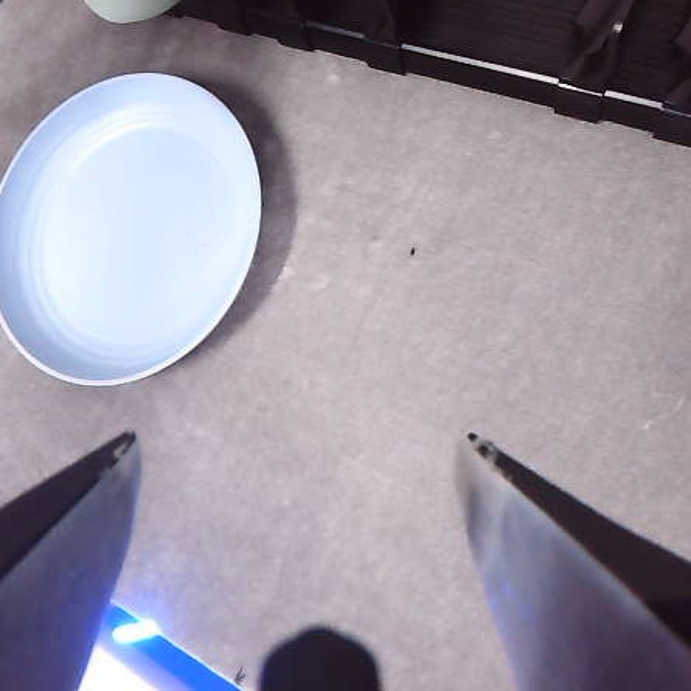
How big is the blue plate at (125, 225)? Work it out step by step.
True span ≈ 20.2 cm
Edges: (51, 374), (196, 84)
Span in the image = √((196 - 51)² + (374 - 84)²) = 324 px
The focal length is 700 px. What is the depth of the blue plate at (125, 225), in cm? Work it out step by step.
Depth = focal length · true span / span in the image = 700 · 20.2 / 324 = 43.6 cm
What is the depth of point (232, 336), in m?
0.423
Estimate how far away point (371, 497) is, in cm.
37.5
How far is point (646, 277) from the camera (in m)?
0.347
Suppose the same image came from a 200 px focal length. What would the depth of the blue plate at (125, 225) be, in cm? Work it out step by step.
Depth = focal length · true span / span in the image = 200 · 20.2 / 324 = 12.5 cm
